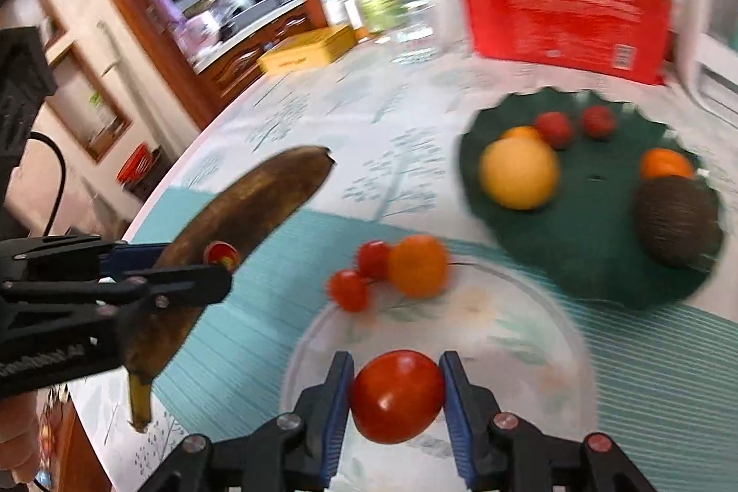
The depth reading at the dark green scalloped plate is 199 mm.
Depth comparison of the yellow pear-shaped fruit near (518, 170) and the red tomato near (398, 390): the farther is the yellow pear-shaped fruit.
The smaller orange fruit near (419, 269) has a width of 38 mm.
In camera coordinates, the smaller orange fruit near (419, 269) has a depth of 195 mm.
